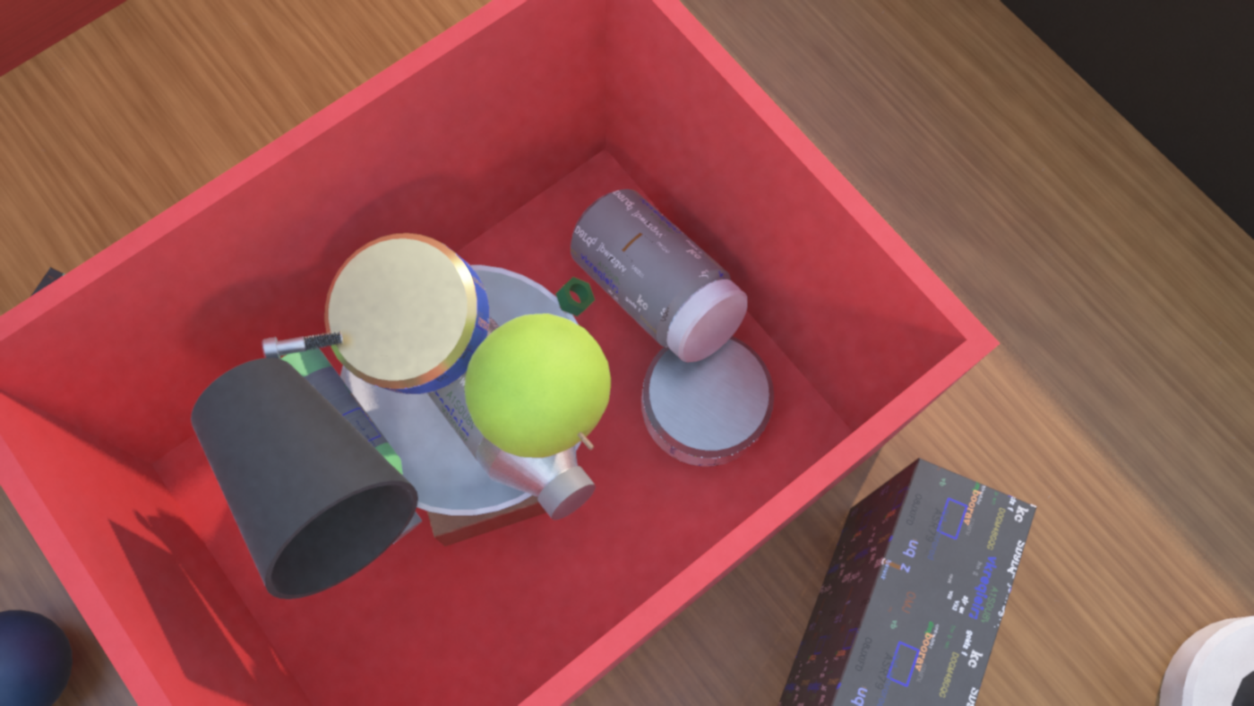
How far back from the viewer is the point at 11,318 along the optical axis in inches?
19.45

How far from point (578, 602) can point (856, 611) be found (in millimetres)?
202

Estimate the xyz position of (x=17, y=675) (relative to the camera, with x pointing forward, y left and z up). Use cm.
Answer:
(59.8, 34.5, -18.2)

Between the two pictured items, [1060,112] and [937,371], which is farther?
[1060,112]

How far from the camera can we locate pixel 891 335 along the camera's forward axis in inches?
22.27

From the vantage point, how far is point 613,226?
2.187ft

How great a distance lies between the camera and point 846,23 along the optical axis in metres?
0.810

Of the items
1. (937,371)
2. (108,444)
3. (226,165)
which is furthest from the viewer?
(226,165)

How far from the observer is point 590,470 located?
27.45 inches

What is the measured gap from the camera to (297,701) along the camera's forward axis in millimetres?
625

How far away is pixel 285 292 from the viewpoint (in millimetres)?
629

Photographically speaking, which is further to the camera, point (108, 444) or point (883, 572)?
point (108, 444)

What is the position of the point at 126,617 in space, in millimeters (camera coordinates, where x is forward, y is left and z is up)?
(465, 220, -117)

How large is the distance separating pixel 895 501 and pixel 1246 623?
0.268 m

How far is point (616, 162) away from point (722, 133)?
0.192 m

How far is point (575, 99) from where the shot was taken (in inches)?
26.65

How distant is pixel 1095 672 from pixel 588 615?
1.058ft
